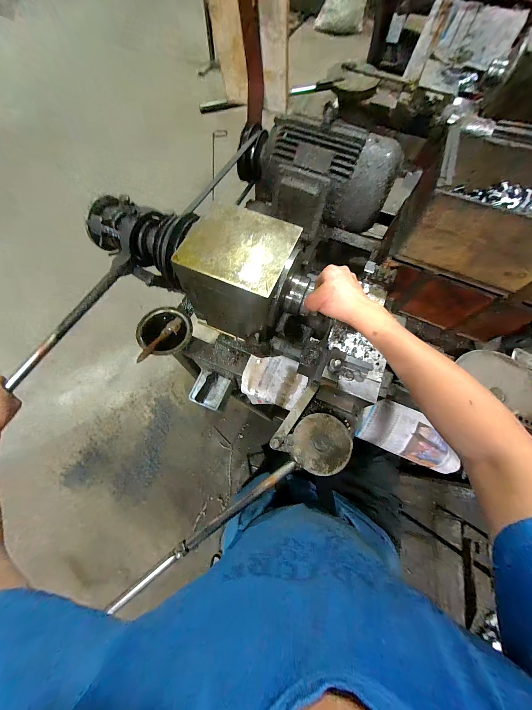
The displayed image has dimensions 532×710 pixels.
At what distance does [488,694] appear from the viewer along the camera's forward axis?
14.5 cm

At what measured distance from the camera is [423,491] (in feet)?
3.761

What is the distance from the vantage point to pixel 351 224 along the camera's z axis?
60.2cm

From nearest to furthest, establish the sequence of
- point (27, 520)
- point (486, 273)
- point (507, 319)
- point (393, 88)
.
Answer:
point (486, 273)
point (507, 319)
point (393, 88)
point (27, 520)

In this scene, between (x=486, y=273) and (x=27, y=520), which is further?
(x=27, y=520)

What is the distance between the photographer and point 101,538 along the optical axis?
43.48 inches

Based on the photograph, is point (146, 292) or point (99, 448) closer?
point (99, 448)

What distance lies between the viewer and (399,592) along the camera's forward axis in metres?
0.232

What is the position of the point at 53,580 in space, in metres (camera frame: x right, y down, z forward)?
(-0.900, 0.953, 1.024)

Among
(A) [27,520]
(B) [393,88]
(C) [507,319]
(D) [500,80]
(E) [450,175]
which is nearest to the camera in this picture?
(E) [450,175]

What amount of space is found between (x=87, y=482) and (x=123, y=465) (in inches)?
6.75

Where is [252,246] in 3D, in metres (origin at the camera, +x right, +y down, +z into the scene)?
(-0.023, -0.180, 0.402)

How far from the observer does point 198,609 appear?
232 mm

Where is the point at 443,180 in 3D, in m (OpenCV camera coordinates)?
(0.301, -0.295, 0.411)

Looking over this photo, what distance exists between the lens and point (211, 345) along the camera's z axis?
657 millimetres

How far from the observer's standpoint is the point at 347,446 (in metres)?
0.412

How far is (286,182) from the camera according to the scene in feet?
1.723

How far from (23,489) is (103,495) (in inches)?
12.86

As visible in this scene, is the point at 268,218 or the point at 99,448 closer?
the point at 268,218

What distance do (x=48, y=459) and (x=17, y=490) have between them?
15.0 centimetres

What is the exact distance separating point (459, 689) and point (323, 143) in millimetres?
770

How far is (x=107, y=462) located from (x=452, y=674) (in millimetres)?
1435

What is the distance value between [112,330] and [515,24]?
313.5cm
